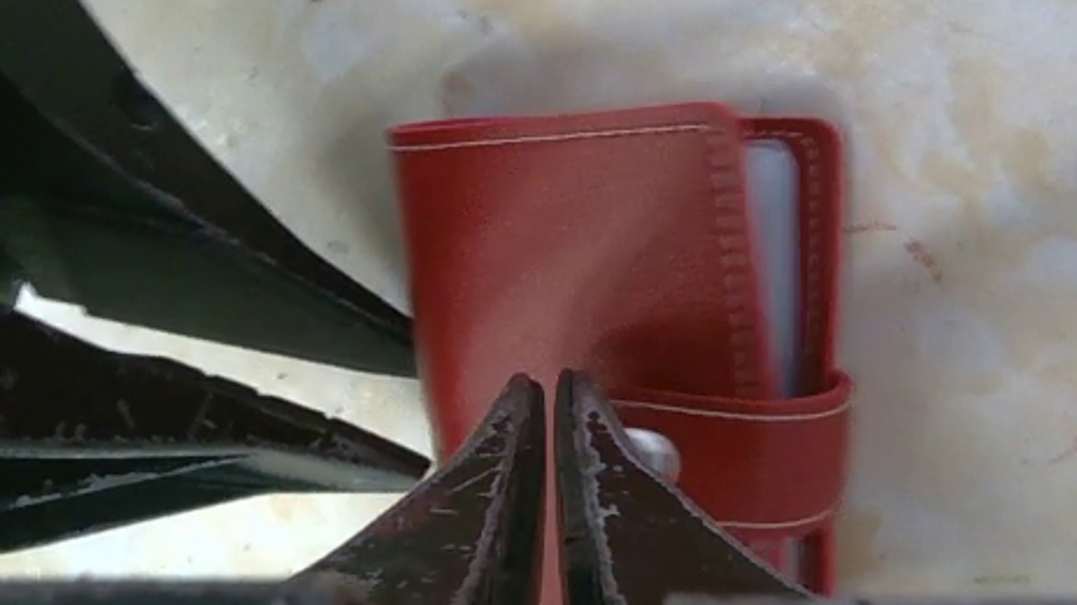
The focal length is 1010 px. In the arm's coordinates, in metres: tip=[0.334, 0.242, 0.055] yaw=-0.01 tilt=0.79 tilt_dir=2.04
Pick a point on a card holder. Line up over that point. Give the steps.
Card holder: at (587, 238)
Going straight down, the gripper lands at: (644, 332)
Gap right in the image ≈ 0.001 m
Gap up in the image ≈ 0.022 m
Image right, in the arm's axes = (cos(yaw), sin(yaw)) = (cos(-0.01), sin(-0.01)) = (1.000, -0.010)
Image up, in the arm's axes = (-sin(yaw), cos(yaw)) = (0.010, 1.000)
Move = gap right × image right + gap up × image up = 0.001 × (1.000, -0.010) + 0.022 × (0.010, 1.000) = (0.001, 0.022) m
Target = tip + move = (0.334, 0.242) + (0.001, 0.022) = (0.335, 0.264) m
Length of the move = √(0.001² + 0.022²) = 0.022 m
Already lined up (within 0.02 m)? 0.022 ≥ 0.02, so no
